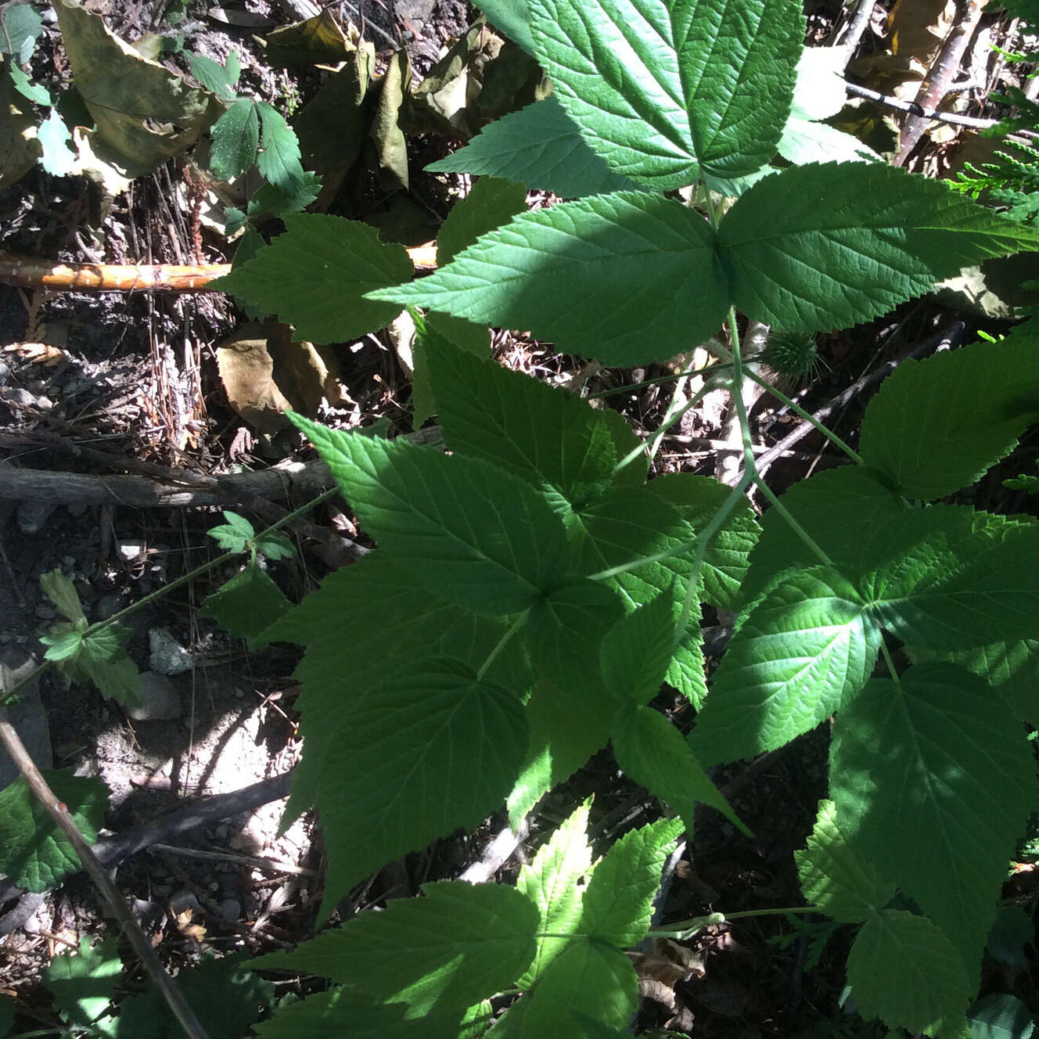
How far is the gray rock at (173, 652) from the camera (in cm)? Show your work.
Edge pixels: (166, 629), (166, 675)
Real size ≈ 1.9 cm
Size in pixels = 675 − 629 = 46 px
Focal length ≈ 1380 px
Distance = focal length × real size ÷ size in pixels = 1380 × 1.9 ÷ 46 = 57.0 cm
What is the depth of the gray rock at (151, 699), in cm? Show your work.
Edge pixels: (126, 708), (182, 708)
Real size ≈ 2.4 cm
Size in pixels = 182 − 126 = 56 px
Distance = focal length × real size ÷ size in pixels = 1380 × 2.4 ÷ 56 = 59.1 cm
